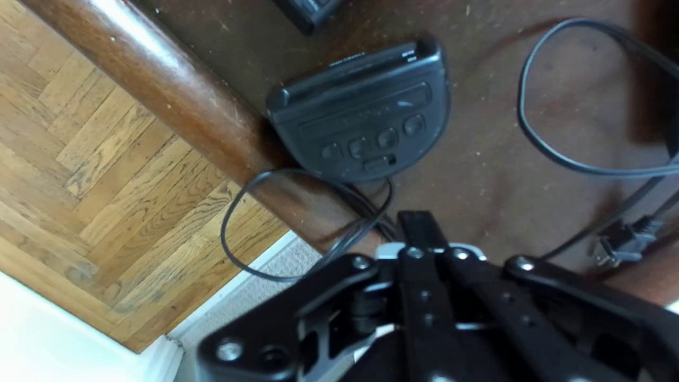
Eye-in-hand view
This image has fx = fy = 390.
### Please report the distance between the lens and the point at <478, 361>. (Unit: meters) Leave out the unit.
0.084

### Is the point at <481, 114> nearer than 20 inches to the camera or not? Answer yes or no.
Yes

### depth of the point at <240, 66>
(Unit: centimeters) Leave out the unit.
22.4

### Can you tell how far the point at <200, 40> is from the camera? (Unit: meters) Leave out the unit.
0.216

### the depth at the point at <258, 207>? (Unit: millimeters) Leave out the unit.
1042

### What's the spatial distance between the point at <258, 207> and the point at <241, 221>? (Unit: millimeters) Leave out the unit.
67

